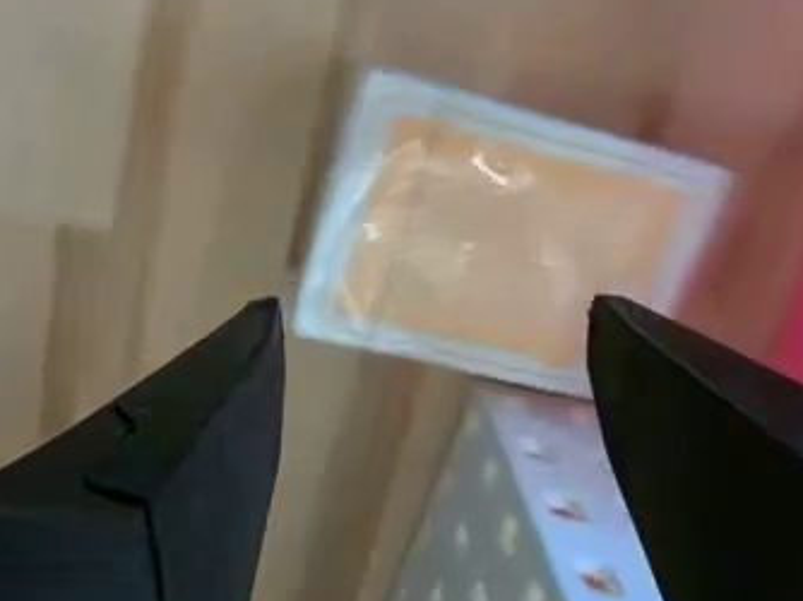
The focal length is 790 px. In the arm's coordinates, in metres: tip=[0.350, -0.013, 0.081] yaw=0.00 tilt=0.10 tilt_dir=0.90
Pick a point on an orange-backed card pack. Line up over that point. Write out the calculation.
Orange-backed card pack: at (503, 212)
Spot straight below the gripper: (406, 206)
Offset right in the picture ≈ 0.022 m
Offset up in the picture ≈ -0.002 m
Picture right, in the arm's axes = (cos(yaw), sin(yaw)) = (cos(0.00), sin(0.00)) = (1.000, 0.000)
Picture up, in the arm's axes = (-sin(yaw), cos(yaw)) = (0.000, 1.000)
Move = offset right × picture right + offset up × picture up = 0.022 × (1.000, 0.000) + (-0.002) × (0.000, 1.000) = (0.022, -0.002) m
Goal = tip + move = (0.350, -0.013) + (0.022, -0.002) = (0.372, -0.015) m
Distance to move = √(0.022² + (-0.002)²) = 0.022 m
Lined up already (within 0.02 m)? 0.022 ≥ 0.02, so no
